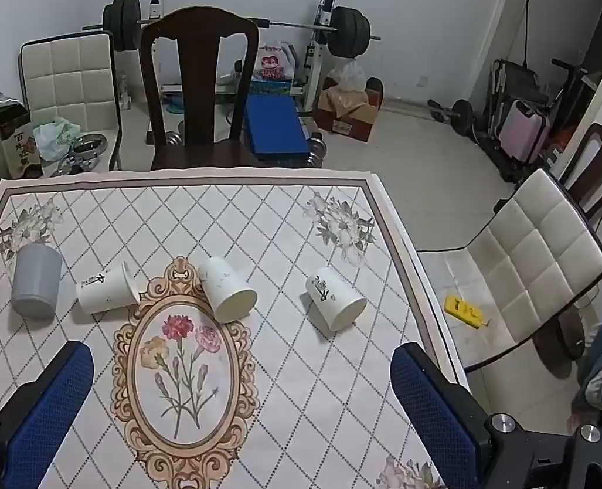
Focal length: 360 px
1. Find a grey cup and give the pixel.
(37,279)
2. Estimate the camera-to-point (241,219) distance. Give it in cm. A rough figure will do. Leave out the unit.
70
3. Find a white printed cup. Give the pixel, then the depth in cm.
(106,289), 48 centimeters
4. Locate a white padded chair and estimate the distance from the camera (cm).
(531,272), 96 centimeters
